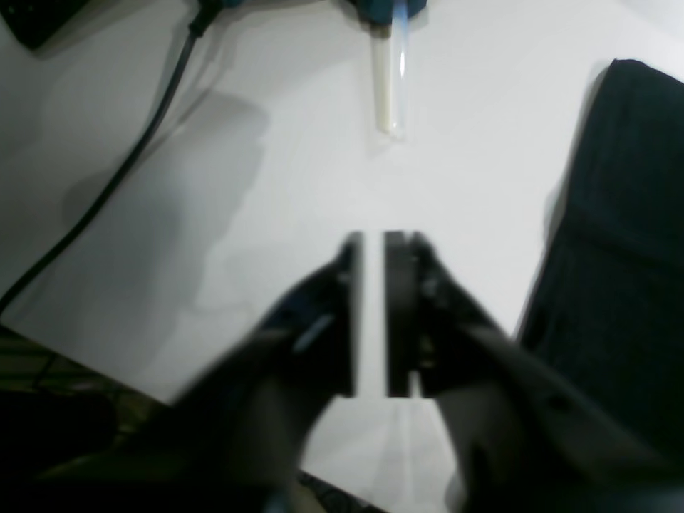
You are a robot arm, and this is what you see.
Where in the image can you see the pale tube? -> (395, 89)
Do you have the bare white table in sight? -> yes
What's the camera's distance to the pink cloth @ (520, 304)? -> This image doesn't seem to have a pink cloth in it.
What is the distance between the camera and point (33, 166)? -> 12.8 inches
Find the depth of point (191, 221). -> 11.5 inches
